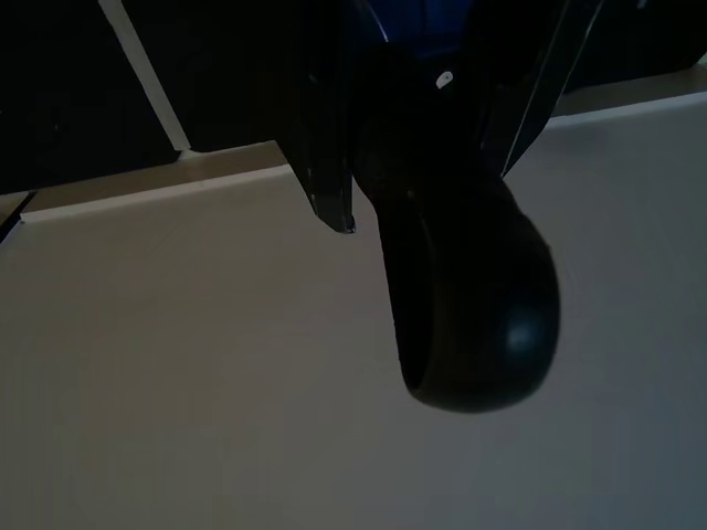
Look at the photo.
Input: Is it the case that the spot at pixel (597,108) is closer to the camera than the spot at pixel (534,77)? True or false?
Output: False.
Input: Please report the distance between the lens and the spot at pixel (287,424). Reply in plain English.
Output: The photo places the spot at pixel (287,424) at a depth of 423 mm.
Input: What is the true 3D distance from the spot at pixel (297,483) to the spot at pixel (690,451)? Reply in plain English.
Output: Straight-line distance, the spot at pixel (297,483) to the spot at pixel (690,451): 324 mm.
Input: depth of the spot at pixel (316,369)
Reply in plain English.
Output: The estimated depth of the spot at pixel (316,369) from the camera is 456 mm.
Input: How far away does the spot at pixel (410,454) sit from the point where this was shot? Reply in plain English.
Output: Seen from the camera, the spot at pixel (410,454) lies at a depth of 383 mm.
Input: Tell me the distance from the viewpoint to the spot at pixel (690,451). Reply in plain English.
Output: The range from the camera to the spot at pixel (690,451) is 348 mm.
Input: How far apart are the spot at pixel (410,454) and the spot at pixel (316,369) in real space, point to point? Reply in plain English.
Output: Going straight from the spot at pixel (410,454) to the spot at pixel (316,369) covers 129 mm.
